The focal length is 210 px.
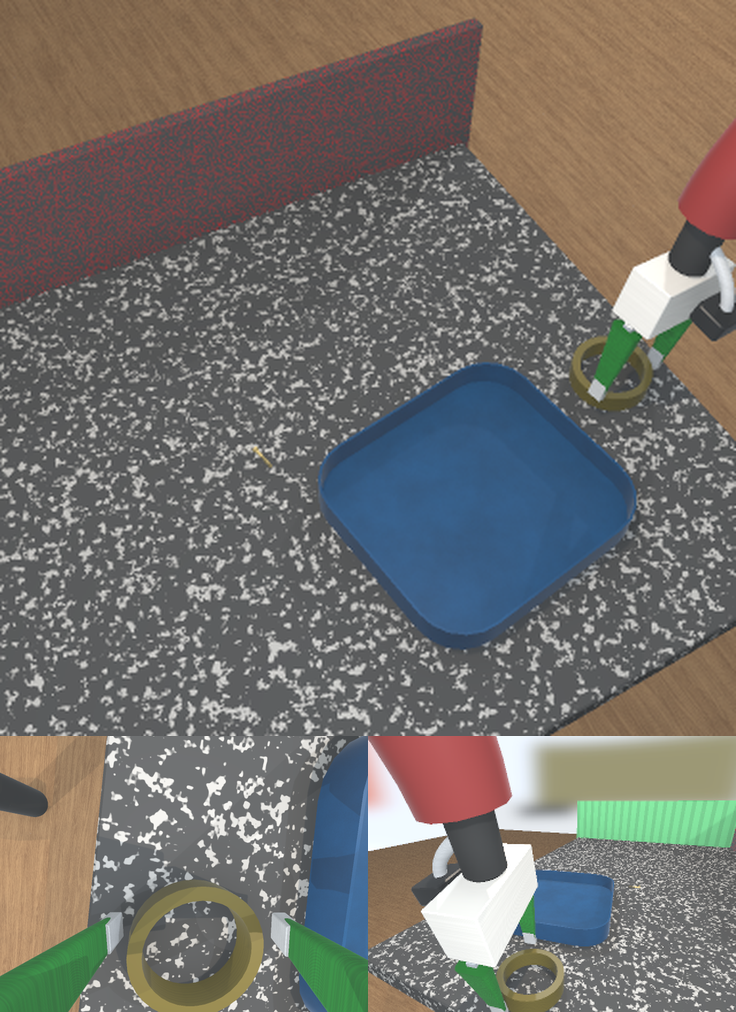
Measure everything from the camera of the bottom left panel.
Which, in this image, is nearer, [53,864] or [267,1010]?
[267,1010]

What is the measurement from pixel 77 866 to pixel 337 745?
77.8cm

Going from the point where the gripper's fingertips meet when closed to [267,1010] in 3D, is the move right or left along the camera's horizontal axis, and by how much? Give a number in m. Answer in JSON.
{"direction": "right", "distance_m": 0.067}

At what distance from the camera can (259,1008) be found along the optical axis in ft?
0.62

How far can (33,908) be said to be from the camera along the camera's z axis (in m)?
0.75

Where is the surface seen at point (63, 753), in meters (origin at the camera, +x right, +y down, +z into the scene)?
(-0.393, -0.393, 0.696)

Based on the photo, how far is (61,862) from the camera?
2.451 feet

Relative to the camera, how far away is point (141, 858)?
0.489 feet

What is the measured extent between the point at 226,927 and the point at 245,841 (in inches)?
2.71

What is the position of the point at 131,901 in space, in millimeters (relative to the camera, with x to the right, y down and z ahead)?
(-37, 20, 153)

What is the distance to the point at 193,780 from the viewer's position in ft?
0.48

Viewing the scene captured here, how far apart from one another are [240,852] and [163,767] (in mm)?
81

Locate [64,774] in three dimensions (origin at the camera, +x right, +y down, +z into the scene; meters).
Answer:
(-0.395, -0.328, 0.706)

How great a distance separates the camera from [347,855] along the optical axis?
0.14 m

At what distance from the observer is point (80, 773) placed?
714 mm

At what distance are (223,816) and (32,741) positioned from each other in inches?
32.20

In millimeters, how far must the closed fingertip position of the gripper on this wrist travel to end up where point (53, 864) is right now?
760

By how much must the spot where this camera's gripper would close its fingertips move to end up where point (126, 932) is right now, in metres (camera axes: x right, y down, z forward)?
(-0.050, 0.008, 0.011)

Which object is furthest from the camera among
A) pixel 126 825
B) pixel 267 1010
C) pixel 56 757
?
pixel 56 757

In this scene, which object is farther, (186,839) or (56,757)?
(56,757)

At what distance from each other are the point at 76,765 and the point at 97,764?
68 millimetres

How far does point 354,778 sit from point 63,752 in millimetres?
821

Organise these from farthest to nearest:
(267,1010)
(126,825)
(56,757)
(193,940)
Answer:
(56,757) > (267,1010) > (193,940) > (126,825)

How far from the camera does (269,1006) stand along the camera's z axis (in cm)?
19.2

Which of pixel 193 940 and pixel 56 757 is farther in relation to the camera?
pixel 56 757

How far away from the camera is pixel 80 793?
72.4cm
